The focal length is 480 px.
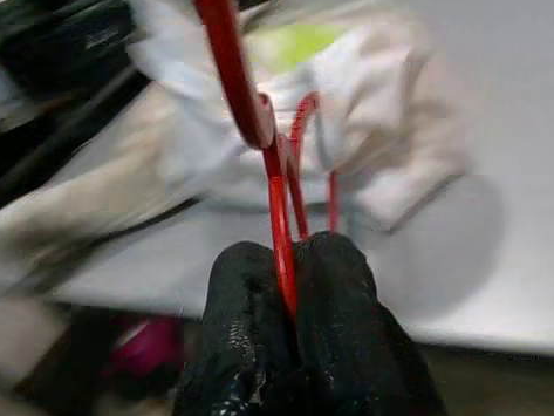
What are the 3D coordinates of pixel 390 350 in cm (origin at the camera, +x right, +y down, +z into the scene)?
(1.5, 1.9, 6.1)

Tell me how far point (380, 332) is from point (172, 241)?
280 mm

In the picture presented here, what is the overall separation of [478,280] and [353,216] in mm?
78

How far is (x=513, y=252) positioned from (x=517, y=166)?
0.06 meters

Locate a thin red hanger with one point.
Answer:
(227, 55)

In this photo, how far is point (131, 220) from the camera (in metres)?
0.38

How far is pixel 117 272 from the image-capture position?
0.33 m

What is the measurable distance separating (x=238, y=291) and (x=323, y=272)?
0.01 m

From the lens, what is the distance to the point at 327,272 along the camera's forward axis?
75 millimetres

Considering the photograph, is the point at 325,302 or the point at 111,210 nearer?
the point at 325,302

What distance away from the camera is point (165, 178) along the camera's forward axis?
37.6cm

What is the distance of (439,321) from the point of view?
0.19 meters

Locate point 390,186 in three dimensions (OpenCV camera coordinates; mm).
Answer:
(62, -11, 264)

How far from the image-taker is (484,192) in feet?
0.79

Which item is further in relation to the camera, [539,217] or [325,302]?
[539,217]

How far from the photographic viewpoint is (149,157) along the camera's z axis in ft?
1.27

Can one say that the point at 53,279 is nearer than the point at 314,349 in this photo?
No

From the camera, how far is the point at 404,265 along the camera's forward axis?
223 millimetres
